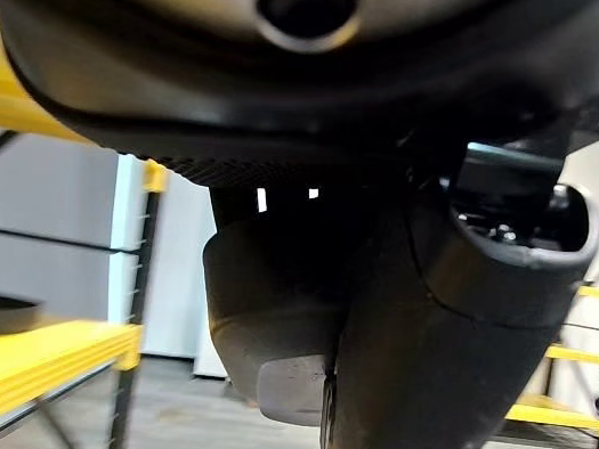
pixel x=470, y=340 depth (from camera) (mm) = 62
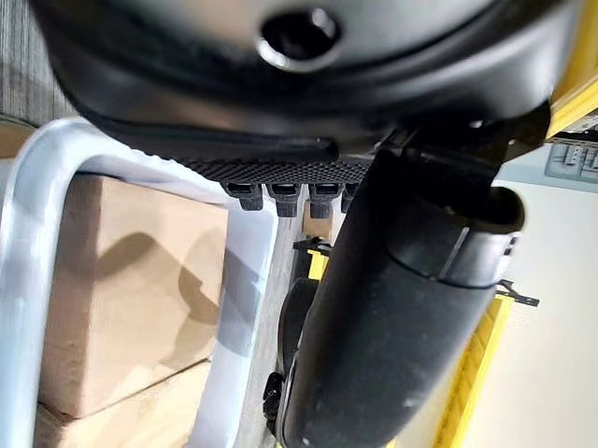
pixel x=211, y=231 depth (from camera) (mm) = 459
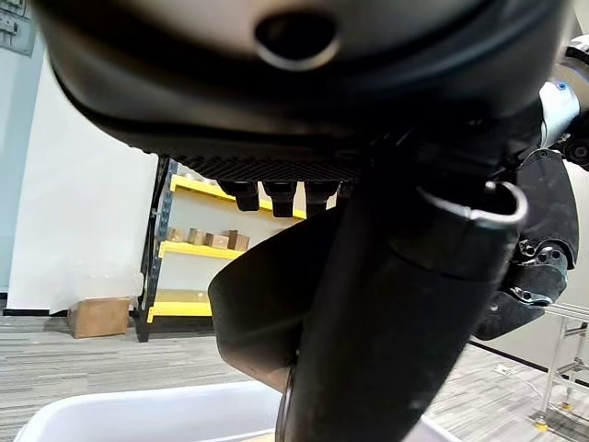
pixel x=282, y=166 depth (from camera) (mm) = 77
